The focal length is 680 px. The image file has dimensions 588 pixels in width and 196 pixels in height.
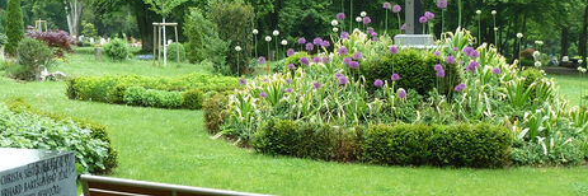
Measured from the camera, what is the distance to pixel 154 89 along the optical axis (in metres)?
13.8

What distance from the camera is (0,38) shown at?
75.5ft

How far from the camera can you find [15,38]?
23.0m

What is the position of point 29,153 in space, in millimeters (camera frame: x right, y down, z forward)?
(-1081, 226, 2881)

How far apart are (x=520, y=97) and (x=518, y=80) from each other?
246mm

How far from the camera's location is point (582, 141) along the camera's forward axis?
8.67 meters

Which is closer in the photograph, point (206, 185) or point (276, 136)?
point (206, 185)

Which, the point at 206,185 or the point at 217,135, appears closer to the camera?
the point at 206,185

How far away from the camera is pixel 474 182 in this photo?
738 centimetres

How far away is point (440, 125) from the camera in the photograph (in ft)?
26.9

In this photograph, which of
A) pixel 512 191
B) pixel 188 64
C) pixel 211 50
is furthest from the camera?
pixel 188 64

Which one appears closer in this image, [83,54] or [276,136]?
[276,136]

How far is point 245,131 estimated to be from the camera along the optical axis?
9.61 meters

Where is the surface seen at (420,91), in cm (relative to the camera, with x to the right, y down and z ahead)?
(181, -10, 957)

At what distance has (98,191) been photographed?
402 centimetres

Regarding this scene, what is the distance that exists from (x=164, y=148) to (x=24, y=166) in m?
6.44

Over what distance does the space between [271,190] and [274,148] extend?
5.75 ft

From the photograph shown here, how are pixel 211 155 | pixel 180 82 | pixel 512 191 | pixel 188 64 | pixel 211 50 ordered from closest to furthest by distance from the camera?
pixel 512 191
pixel 211 155
pixel 180 82
pixel 211 50
pixel 188 64

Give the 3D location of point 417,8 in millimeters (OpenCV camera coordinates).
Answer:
(2087, -1517, 11376)

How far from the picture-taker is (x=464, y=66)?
964 centimetres

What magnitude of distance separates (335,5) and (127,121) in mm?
22268

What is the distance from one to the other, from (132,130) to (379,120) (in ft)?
12.6

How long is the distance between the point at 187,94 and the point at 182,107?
1.02 ft
